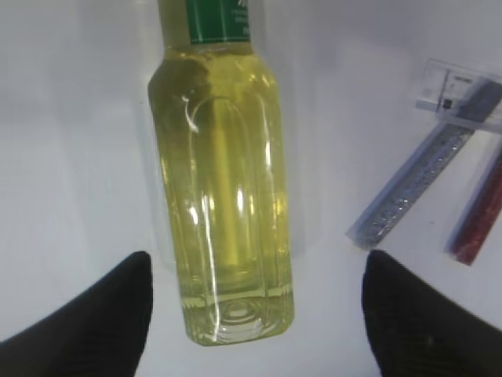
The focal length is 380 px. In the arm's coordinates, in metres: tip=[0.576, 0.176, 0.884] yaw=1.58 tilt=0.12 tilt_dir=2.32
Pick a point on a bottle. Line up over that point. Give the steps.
Bottle: at (221, 189)
Spot straight below the gripper: (244, 206)
Offset right in the image ≈ -0.011 m
Offset up in the image ≈ 0.009 m
Image right, in the arm's axes = (cos(yaw), sin(yaw)) = (cos(1.58), sin(1.58)) = (-0.009, 1.000)
Image up, in the arm's axes = (-sin(yaw), cos(yaw)) = (-1.000, -0.009)
Move = offset right × image right + offset up × image up = -0.011 × (-0.009, 1.000) + 0.009 × (-1.000, -0.009) = (-0.009, -0.011) m
Goal = tip + move = (0.576, 0.176) + (-0.009, -0.011) = (0.567, 0.165) m
Distance to move = √((-0.009)² + (-0.011)²) = 0.014 m
Lined up before moving (within 0.02 m)? 0.014 < 0.02, so yes
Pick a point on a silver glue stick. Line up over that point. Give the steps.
Silver glue stick: at (416, 184)
Spot straight below the gripper: (244, 206)
Offset right in the image ≈ 0.111 m
Offset up in the image ≈ -0.008 m, after correcting for the viewing angle (in raw pixels, the point is above the landing spot)
Image right, in the arm's axes = (cos(yaw), sin(yaw)) = (cos(1.58), sin(1.58)) = (-0.009, 1.000)
Image up, in the arm's axes = (-sin(yaw), cos(yaw)) = (-1.000, -0.009)
Move = offset right × image right + offset up × image up = 0.111 × (-0.009, 1.000) + (-0.008) × (-1.000, -0.009) = (0.007, 0.111) m
Goal = tip + move = (0.576, 0.176) + (0.007, 0.111) = (0.583, 0.287) m
Distance to move = √(0.007² + 0.111²) = 0.111 m
Lined up before moving (within 0.02 m)? 0.111 ≥ 0.02, so no
